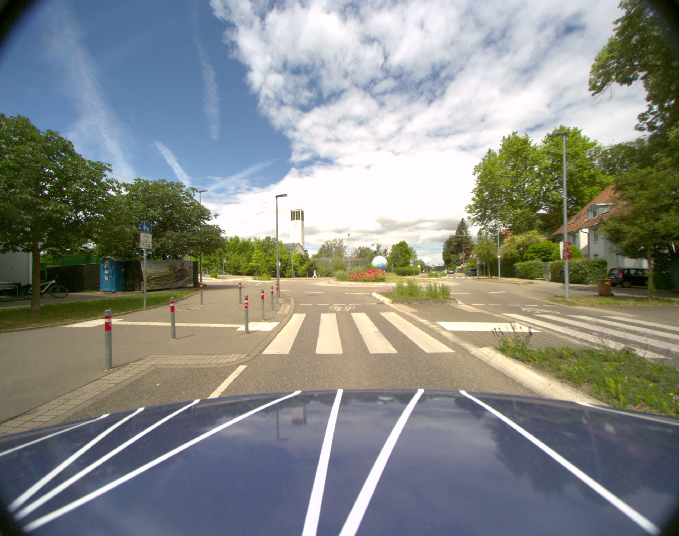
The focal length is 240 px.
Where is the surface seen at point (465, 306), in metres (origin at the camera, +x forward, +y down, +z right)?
(10.30, 1.54, 5.39)

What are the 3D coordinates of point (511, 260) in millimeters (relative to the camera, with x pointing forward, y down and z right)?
(35954, -1564, 25726)

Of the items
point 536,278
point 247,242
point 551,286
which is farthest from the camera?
point 247,242

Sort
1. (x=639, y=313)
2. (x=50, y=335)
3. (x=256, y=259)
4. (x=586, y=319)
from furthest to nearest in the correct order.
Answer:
(x=256, y=259) > (x=639, y=313) > (x=586, y=319) > (x=50, y=335)

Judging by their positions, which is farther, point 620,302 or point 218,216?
point 218,216

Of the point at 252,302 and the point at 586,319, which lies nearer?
the point at 586,319

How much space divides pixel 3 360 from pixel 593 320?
1467cm

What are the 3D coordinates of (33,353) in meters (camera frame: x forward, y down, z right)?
(4.84, 1.69, -6.24)

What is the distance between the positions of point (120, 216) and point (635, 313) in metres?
19.3

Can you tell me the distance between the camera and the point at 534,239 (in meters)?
33.1

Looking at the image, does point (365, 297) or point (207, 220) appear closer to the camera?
point (365, 297)

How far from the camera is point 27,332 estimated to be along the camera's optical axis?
6471 millimetres

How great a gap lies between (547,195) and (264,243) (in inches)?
2259

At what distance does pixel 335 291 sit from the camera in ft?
56.3

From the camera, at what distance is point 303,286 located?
74.9 ft

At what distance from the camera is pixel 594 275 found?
19.6 m

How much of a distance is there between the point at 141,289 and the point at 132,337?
10803 mm

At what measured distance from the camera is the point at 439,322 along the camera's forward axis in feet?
23.2

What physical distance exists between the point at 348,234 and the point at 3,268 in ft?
127

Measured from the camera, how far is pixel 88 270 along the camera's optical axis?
15933 millimetres

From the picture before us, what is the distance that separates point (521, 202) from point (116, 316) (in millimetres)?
45795

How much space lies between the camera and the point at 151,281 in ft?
49.0

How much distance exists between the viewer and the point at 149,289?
14.8m
